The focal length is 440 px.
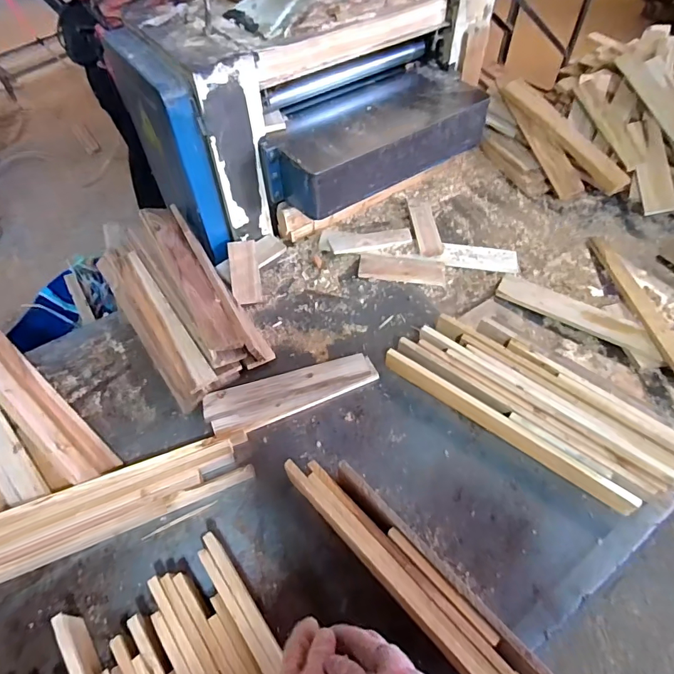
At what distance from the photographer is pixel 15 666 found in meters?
0.636

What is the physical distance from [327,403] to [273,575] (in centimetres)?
31.4

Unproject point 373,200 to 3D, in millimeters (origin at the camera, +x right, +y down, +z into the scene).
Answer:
(101, -381, 1247)

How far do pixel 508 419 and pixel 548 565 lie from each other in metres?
0.237

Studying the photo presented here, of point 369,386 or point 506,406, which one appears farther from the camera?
point 369,386

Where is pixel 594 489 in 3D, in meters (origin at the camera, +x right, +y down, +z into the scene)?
(0.435, 0.257, 0.750)

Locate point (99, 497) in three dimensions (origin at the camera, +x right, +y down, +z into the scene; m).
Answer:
(-0.402, 0.273, 0.746)

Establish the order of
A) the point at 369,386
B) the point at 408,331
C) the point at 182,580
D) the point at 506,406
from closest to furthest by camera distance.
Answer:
1. the point at 182,580
2. the point at 506,406
3. the point at 369,386
4. the point at 408,331

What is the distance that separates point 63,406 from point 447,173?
1152 millimetres

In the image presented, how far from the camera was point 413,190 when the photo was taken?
1.268 m

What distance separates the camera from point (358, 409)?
0.872 meters

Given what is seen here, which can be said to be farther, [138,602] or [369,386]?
[369,386]

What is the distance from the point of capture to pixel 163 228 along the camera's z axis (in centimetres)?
107.0

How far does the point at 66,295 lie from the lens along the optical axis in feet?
4.434

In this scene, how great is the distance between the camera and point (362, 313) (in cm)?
102.5

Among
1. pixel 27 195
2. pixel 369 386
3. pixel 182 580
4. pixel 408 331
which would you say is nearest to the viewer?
pixel 182 580

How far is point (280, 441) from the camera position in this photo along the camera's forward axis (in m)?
0.841

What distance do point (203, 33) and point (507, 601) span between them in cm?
116.3

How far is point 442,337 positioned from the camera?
0.906 meters

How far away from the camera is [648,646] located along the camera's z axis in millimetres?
1131

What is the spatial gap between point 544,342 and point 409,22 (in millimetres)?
790

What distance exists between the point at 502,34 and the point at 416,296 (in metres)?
2.086

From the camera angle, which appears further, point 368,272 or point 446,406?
point 368,272
